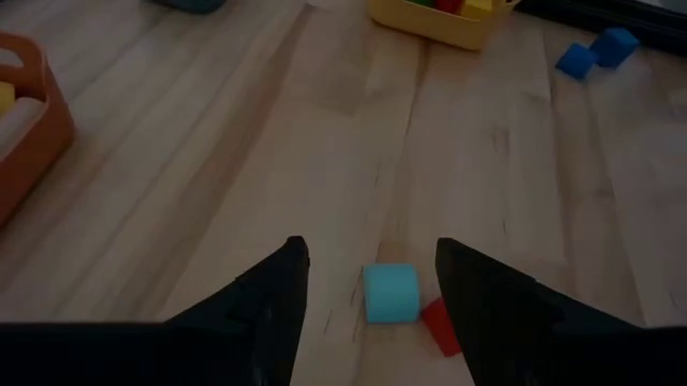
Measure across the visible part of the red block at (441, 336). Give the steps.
Physical size ≈ 3.2 cm
Opposite edges: (430, 303), (448, 356)
Size in pixels = √((448 - 430)² + (356 - 303)²) = 56 px
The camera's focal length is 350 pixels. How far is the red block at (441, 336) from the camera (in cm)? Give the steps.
Depth = focal length · physical size / size in pixels = 350 · 3.2 / 56 = 20.0 cm
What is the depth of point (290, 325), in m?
0.082
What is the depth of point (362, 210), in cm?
24.5
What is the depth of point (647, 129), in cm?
34.4
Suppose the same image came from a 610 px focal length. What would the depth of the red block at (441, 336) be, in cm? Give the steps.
Depth = focal length · physical size / size in pixels = 610 · 3.2 / 56 = 34.9 cm
